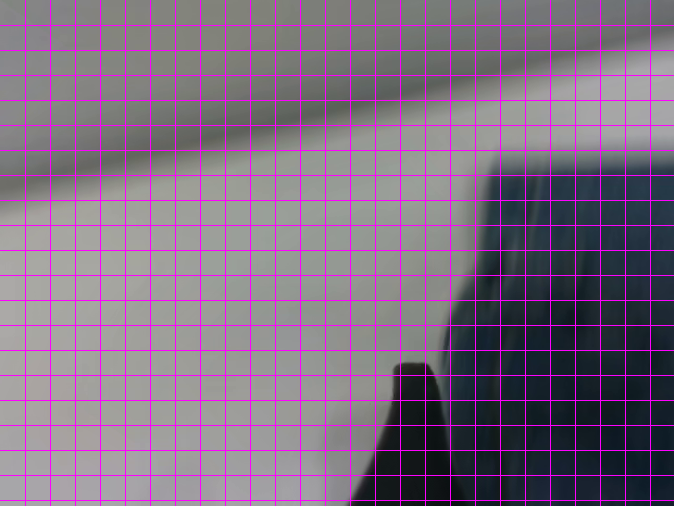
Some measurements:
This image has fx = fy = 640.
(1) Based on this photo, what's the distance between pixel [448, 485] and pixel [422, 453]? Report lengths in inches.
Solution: 0.3 inches
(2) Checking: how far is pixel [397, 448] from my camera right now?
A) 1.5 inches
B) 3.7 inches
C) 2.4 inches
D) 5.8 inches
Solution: B
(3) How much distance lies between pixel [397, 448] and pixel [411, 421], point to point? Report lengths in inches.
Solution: 0.3 inches
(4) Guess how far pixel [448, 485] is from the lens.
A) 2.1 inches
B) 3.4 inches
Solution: B
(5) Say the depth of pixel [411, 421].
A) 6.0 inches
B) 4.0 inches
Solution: B
